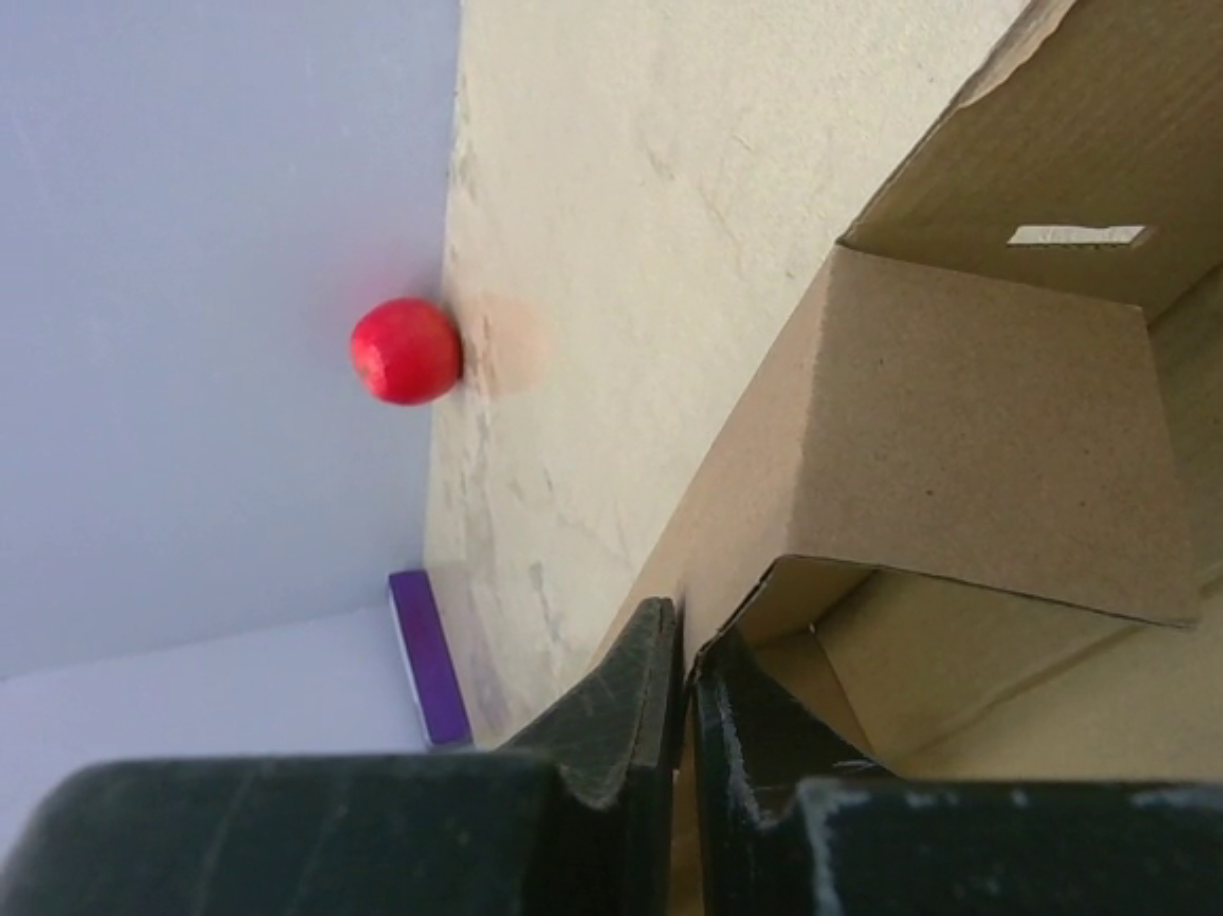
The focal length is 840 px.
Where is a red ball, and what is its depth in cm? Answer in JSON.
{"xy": [407, 343], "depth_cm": 58.4}
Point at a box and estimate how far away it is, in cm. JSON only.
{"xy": [1065, 364], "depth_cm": 11.3}
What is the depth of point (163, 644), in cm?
81.6
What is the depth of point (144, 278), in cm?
53.1
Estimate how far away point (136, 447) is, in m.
0.626
